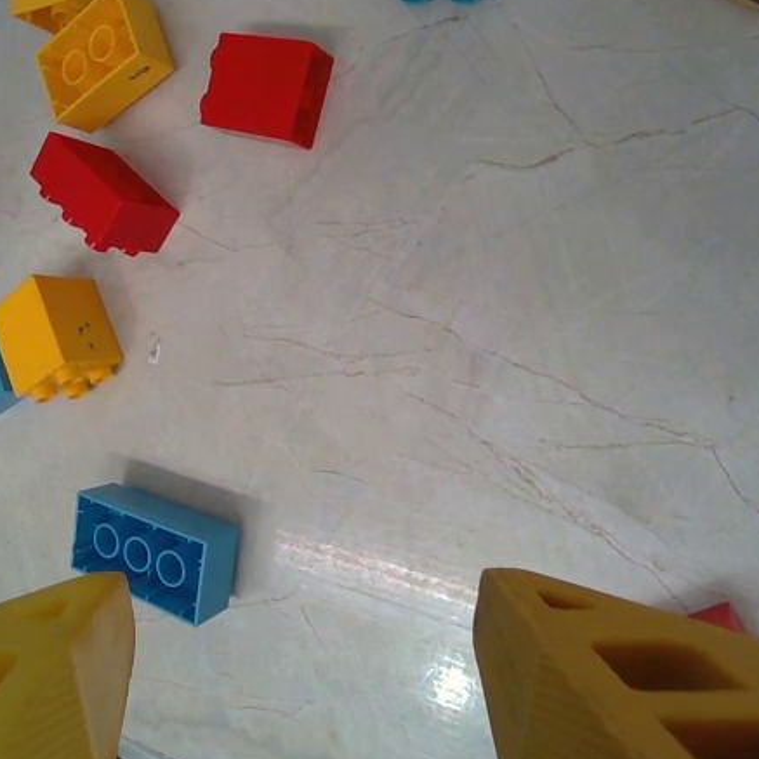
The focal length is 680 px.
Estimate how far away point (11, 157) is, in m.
0.314
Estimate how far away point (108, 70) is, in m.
0.261
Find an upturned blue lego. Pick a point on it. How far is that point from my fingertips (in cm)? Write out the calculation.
Where the fingertips would meet: pixel (301, 609), depth ≈ 9.3 cm
Upturned blue lego: pixel (157, 551), depth ≈ 24.8 cm
Ahead = object depth − fingertip depth = 24.8 − 9.3 = 15.5 cm
Right of the fingertips ≈ -5.0 cm
Down from the fingertips ≈ 3.8 cm
Total distance = √(ahead² + right² + down²) = √(15.5² + (-5.0)² + 3.8²) = 16.7 cm
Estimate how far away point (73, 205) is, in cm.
24.9
